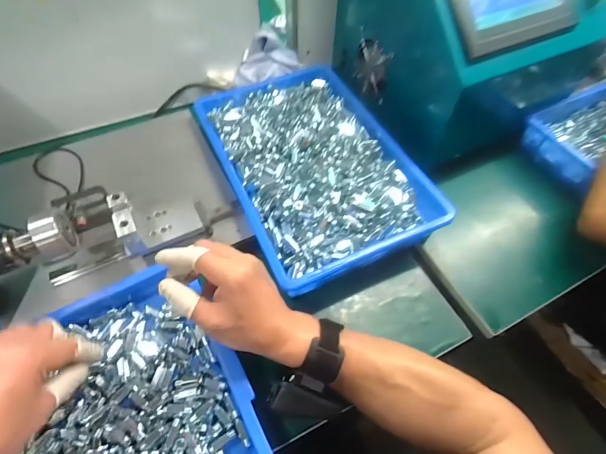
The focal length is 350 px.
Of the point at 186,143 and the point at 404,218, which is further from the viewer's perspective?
the point at 186,143

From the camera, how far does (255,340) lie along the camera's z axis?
0.324 meters

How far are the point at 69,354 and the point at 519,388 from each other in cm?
102.2

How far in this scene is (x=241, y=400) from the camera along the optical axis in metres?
0.341

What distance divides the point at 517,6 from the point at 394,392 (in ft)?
1.575

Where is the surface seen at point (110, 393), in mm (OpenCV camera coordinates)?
(-204, 177, 369)

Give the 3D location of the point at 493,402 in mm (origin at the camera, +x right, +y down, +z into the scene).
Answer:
(181, 168, 331)

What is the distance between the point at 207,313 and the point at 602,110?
74.7cm

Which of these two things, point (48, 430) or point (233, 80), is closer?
point (48, 430)

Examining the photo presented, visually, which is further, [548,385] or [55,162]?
[548,385]

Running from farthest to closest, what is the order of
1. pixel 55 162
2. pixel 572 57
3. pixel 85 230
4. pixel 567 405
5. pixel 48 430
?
pixel 567 405, pixel 572 57, pixel 55 162, pixel 85 230, pixel 48 430

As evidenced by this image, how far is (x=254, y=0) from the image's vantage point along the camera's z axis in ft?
1.833

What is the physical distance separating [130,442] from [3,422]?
0.129 metres

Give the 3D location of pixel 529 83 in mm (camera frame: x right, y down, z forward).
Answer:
(418, -265, 641)

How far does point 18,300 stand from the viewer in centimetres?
40.7

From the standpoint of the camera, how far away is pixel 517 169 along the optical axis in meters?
0.566

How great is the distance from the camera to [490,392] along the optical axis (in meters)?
0.340

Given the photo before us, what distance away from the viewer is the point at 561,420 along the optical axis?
0.804 m

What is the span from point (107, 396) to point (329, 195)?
13.62 inches

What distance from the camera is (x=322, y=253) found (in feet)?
1.448

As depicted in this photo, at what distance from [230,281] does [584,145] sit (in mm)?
605

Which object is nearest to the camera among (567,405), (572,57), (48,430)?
(48,430)

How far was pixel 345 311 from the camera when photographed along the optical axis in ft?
1.486
